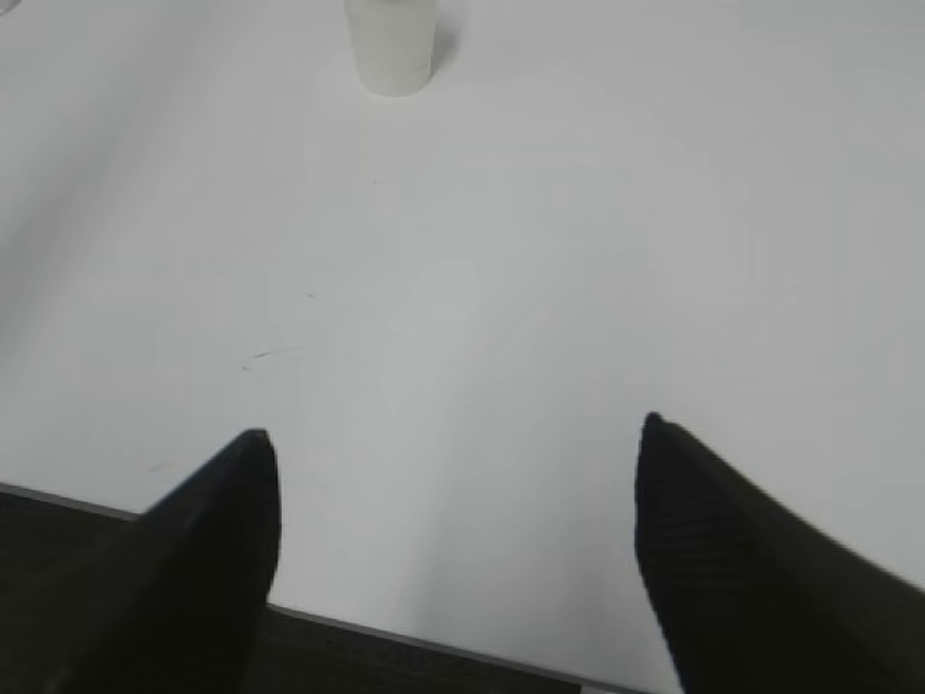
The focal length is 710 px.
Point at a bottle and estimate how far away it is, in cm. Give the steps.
Position in the image: (393, 32)
Edge pixels: (353, 48), (432, 48)
Size in pixels = 432 − 353 = 79 px
Real size ≈ 5.4 cm
Depth = focal length × real size ÷ size in pixels = 710 × 5.4 ÷ 79 = 48.5 cm
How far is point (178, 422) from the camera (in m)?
0.360
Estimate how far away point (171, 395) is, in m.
0.368
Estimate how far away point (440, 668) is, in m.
0.318
